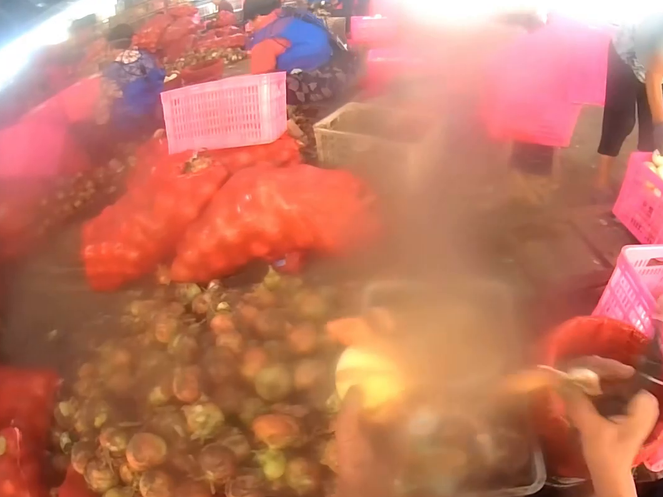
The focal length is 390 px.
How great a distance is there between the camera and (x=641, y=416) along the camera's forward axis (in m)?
0.23

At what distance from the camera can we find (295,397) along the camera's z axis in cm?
87.5

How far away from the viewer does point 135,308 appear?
126.5 centimetres

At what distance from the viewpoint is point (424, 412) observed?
62.0cm

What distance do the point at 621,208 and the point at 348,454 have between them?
1.42 m

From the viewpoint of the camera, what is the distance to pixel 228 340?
3.065 ft

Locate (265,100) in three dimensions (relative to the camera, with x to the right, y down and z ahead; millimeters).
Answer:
(-293, -602, 1494)

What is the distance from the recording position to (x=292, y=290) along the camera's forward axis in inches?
50.00

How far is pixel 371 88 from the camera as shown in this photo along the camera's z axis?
92.28 inches

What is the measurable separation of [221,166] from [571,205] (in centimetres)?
137.3

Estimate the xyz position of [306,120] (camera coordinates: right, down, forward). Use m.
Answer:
(-0.176, -0.770, 2.252)

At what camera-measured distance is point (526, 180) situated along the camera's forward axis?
1370mm

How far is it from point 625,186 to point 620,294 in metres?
0.69

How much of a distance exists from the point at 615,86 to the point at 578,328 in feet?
4.20

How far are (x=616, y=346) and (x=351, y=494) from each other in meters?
0.59

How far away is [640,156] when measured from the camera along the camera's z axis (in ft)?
3.48

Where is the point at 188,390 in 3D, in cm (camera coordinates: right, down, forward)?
(-32.2, 29.0, 75.1)
